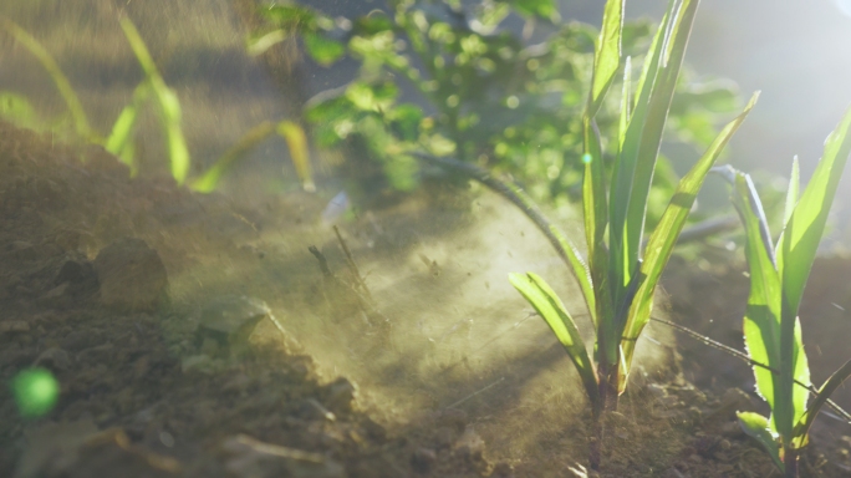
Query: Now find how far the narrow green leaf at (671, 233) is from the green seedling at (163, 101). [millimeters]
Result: roughly 341 millimeters
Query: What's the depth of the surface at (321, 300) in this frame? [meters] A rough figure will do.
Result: roughly 0.35 meters
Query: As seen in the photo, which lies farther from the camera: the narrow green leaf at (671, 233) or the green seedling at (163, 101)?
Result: the green seedling
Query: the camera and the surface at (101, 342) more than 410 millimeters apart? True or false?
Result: false
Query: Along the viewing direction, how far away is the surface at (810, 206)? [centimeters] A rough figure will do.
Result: roughly 31 centimeters
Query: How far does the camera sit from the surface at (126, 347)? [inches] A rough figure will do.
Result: roughly 11 inches
